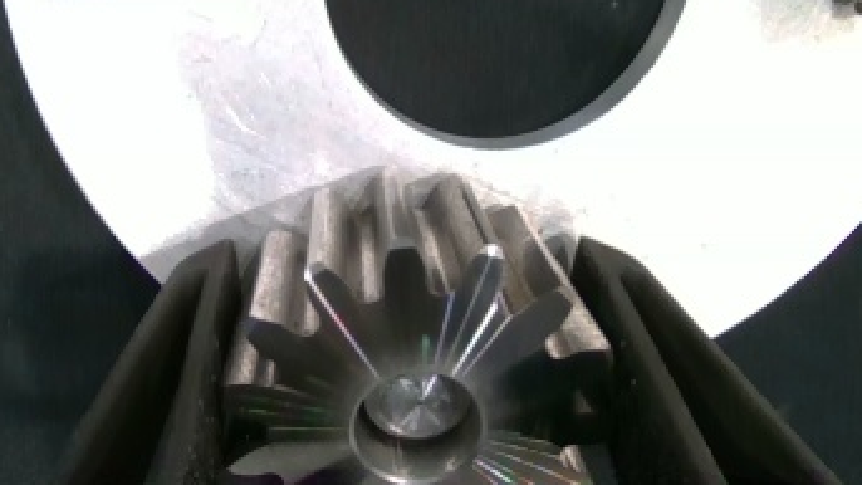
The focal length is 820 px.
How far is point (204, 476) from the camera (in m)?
0.089
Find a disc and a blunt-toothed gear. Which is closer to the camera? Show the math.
Disc: at (727, 164), depth ≈ 11.9 cm
Blunt-toothed gear: at (420, 345), depth ≈ 9.6 cm
Compare the depths: 9.6 < 11.9
Closer: blunt-toothed gear
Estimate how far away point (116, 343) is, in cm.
14.1
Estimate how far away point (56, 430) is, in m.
0.149
